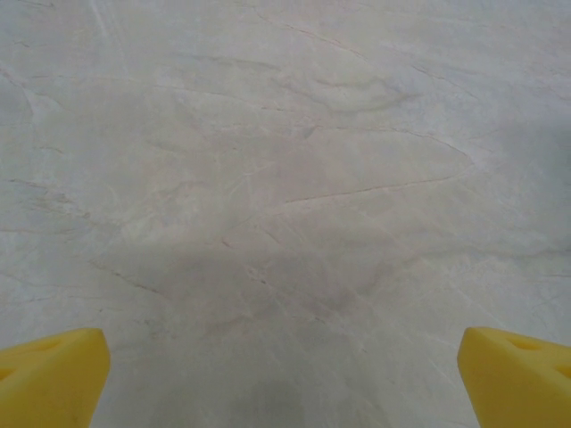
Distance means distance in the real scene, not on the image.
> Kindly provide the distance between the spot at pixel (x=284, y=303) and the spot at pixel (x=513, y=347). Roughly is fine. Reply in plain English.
The direct distance between the spot at pixel (x=284, y=303) and the spot at pixel (x=513, y=347) works out to 4 inches.
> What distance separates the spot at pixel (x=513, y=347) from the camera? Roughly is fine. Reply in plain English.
The range from the camera to the spot at pixel (x=513, y=347) is 3 inches.
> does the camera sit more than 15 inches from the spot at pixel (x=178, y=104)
No.
